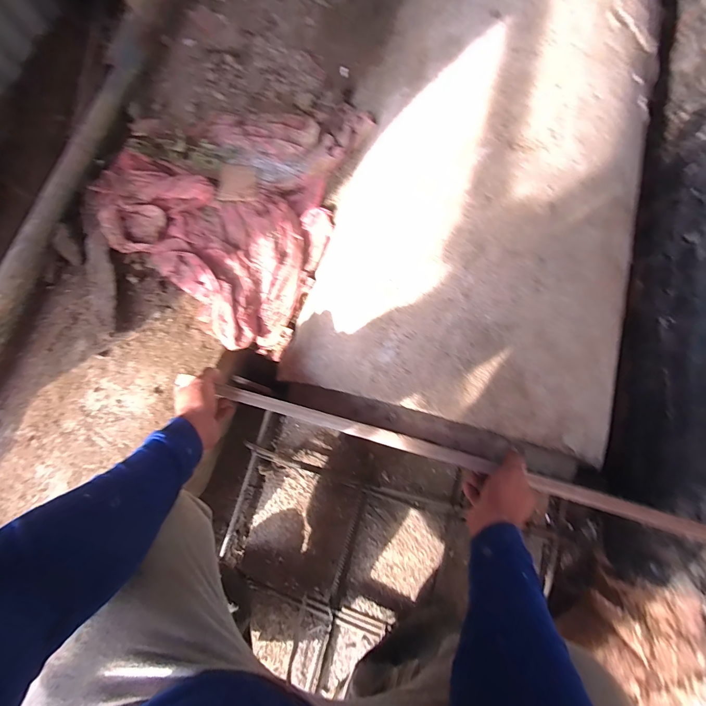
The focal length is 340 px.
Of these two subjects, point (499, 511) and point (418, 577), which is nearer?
point (499, 511)

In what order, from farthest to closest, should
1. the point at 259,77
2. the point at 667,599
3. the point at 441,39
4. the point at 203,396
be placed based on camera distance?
the point at 259,77 → the point at 441,39 → the point at 667,599 → the point at 203,396

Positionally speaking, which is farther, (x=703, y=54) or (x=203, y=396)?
(x=703, y=54)

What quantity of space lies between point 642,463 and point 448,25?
94.2cm

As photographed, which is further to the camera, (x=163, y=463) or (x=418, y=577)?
(x=418, y=577)

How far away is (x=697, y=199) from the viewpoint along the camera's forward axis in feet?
2.23

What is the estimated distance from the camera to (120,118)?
0.81 metres

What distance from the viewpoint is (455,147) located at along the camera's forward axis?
2.159ft

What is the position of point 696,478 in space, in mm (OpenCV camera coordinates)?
(583, 213, 583)

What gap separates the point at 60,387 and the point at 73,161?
0.49 metres

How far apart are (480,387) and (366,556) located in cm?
47.4

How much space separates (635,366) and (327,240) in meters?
0.69

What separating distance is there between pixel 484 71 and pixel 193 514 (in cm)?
90.6

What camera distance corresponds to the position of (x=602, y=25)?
65.9 cm

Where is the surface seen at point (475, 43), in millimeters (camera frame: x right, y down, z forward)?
(238, -601, 668)

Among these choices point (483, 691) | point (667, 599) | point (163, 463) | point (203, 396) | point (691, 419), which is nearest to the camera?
point (483, 691)

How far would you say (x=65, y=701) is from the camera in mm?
331

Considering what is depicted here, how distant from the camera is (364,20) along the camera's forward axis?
85.7 centimetres

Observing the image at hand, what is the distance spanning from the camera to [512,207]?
57.0cm

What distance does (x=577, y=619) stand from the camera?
0.61m

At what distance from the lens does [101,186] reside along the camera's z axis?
74.3cm

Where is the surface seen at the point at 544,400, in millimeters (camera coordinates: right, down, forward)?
(288, 72, 517)

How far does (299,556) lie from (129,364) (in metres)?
0.54
